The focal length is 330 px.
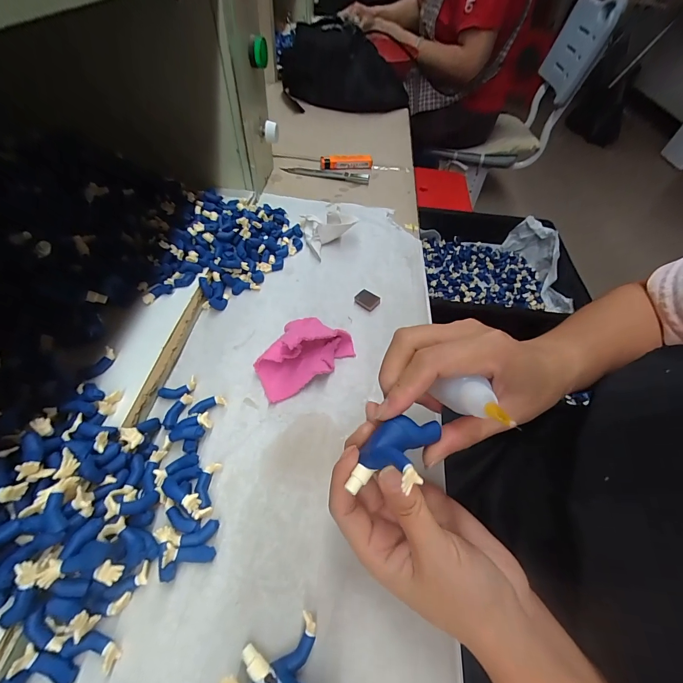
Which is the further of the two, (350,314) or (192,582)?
(350,314)

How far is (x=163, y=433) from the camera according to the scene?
248mm

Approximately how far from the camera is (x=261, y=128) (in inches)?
17.02

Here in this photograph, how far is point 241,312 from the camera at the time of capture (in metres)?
0.333

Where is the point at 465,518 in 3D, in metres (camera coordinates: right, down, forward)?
(0.075, 0.108, 0.202)

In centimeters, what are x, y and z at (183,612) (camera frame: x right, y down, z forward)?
(-9.0, 15.4, 18.9)

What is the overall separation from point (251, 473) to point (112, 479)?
0.283ft

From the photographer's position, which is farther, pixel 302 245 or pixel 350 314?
pixel 302 245

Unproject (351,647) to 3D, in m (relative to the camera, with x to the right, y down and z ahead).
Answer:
(0.006, 0.170, 0.184)

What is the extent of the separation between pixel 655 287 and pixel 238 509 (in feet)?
1.231

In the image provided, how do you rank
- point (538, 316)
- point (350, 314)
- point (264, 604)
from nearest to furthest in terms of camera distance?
point (264, 604) < point (350, 314) < point (538, 316)

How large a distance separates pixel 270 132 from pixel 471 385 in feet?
1.382

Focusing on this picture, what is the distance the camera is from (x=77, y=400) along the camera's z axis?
22.8cm

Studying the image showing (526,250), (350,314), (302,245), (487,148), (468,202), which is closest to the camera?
(350,314)

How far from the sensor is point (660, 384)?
0.199 metres

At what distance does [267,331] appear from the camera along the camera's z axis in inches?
12.46

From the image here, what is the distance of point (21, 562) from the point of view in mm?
171

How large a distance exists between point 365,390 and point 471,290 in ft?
1.651

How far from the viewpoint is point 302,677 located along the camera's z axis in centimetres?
17.4

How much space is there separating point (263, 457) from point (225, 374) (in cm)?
8.3

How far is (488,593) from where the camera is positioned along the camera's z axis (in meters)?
0.162

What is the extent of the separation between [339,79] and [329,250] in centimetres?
46.8

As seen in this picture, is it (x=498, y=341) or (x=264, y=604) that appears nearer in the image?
(x=498, y=341)
